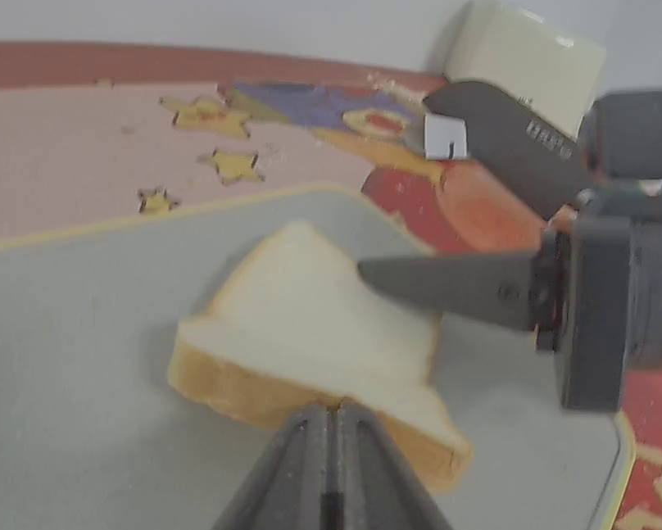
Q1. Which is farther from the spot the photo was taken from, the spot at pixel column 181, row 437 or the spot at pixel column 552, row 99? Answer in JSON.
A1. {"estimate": "spot at pixel column 552, row 99"}

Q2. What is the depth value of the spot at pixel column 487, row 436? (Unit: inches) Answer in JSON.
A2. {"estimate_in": 5.5}

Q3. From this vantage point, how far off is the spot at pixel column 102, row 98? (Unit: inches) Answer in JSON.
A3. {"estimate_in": 9.4}

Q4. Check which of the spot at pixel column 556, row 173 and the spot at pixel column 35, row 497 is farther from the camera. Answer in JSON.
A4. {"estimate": "spot at pixel column 556, row 173"}

